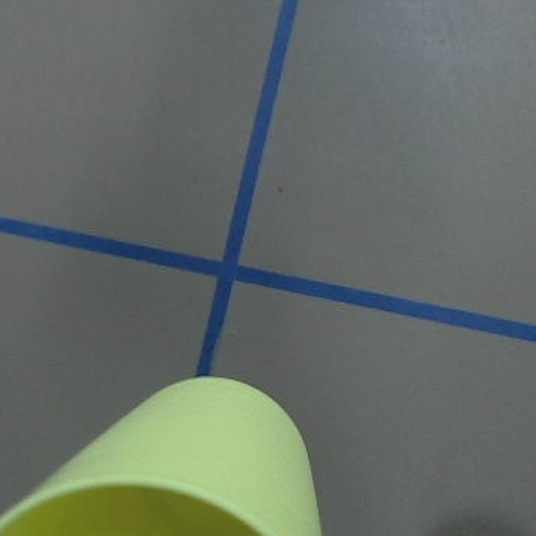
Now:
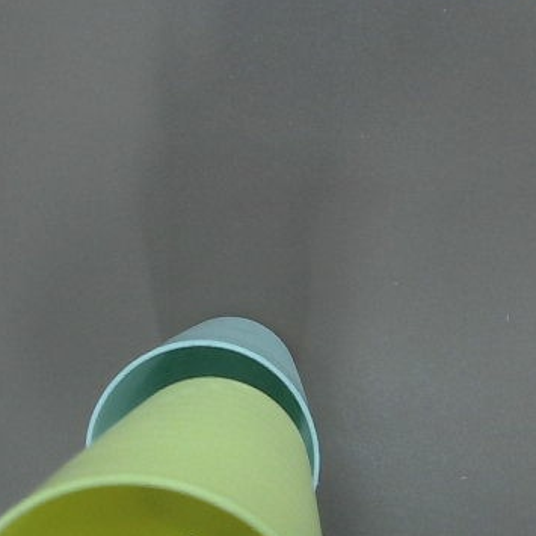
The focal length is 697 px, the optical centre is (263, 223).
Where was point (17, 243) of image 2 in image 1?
[321, 528]
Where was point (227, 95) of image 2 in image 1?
[486, 432]
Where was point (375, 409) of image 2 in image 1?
out of view
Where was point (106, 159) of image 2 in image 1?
[393, 470]
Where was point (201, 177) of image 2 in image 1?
[464, 490]
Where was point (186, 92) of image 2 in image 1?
[456, 427]
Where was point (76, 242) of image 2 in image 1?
[366, 531]
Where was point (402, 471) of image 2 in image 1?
out of view
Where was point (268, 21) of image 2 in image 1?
[518, 382]
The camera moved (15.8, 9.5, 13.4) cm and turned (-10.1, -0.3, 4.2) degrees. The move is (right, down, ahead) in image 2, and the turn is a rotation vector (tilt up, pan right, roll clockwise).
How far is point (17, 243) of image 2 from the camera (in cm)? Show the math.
In image 1: (321, 528)
Lens distortion: small
Corrected for the turn = (321, 528) rotated by (10.1, 0.3, -4.2) degrees = (338, 386)
Disparity in x = 338 - 17 = 321 px
Pixels from centre = 338 - 263 = 75 px
Depth = (focal length * move right - pixels from centre * move ahead) / disparity = (697 * 15.8 - 75 * 13.4) / 321 = (11012.6 - 1005) / 321 = 10007.6 / 321 = 31.2 cm
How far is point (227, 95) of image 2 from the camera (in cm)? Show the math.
In image 1: (486, 432)
Lens distortion: small
Corrected for the turn = (486, 432) rotated by (10.1, 0.3, -4.2) degrees = (492, 288)
Disparity in x = 492 - 227 = 265 px
Pixels from centre = 492 - 263 = 229 px
Depth = (focal length * move right - pixels from centre * move ahead) / disparity = (697 * 15.8 - 229 * 13.4) / 265 = (11012.6 - 3068.6) / 265 = 7944 / 265 = 30.0 cm
